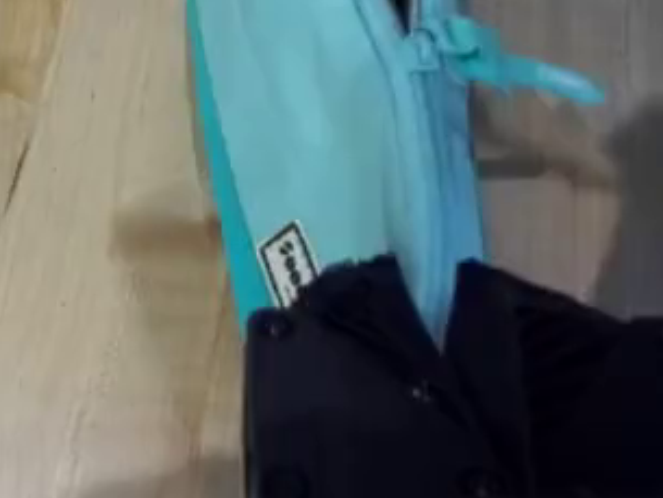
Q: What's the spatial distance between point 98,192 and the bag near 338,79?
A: 12.8 cm
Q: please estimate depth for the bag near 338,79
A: 21.1 cm
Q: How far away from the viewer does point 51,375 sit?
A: 27.3 cm
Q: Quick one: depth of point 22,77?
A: 31.7 cm
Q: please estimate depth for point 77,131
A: 30.7 cm
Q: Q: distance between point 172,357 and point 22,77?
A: 13.9 cm
